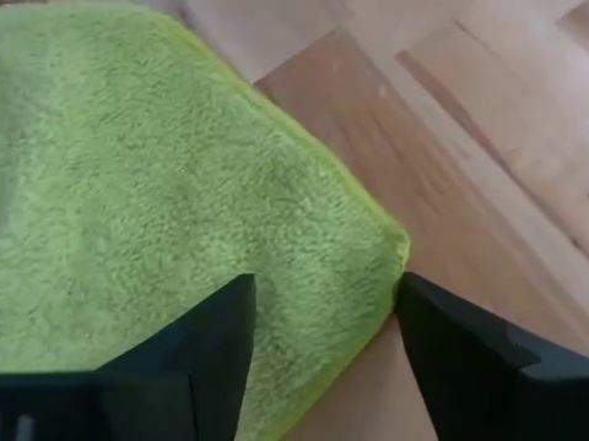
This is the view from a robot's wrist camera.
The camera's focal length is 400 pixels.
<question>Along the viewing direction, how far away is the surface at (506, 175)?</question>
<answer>The estimated depth of the surface at (506, 175) from the camera is 11.8 cm.</answer>
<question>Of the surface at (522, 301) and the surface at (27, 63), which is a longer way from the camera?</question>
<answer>Depth comparison of the surface at (522, 301) and the surface at (27, 63): the farther is the surface at (27, 63).</answer>
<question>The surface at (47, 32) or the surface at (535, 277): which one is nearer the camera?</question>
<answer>Checking the surface at (47, 32) against the surface at (535, 277), the one with less depth is the surface at (535, 277).</answer>
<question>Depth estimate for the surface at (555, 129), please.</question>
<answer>The z-distance from the camera to the surface at (555, 129) is 12.0 cm.</answer>
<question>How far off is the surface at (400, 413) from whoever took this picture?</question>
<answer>The depth of the surface at (400, 413) is 10.5 cm.</answer>
